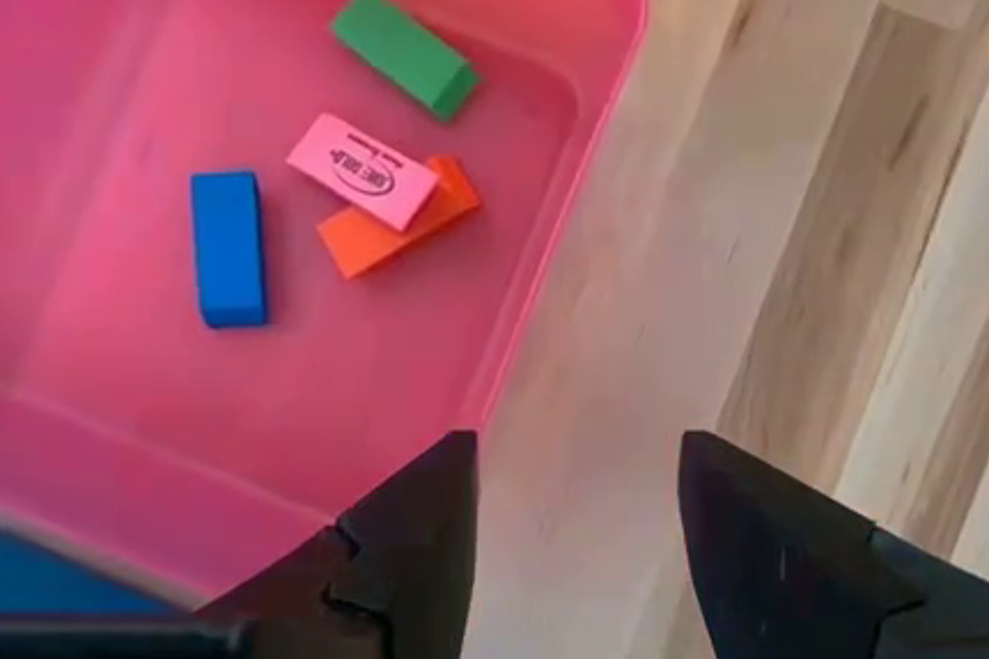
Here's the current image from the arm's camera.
end effector to the pink bin at (63, 405) axial: 5 inches
the pink bin at (63, 405) horizontal side vs hand: left
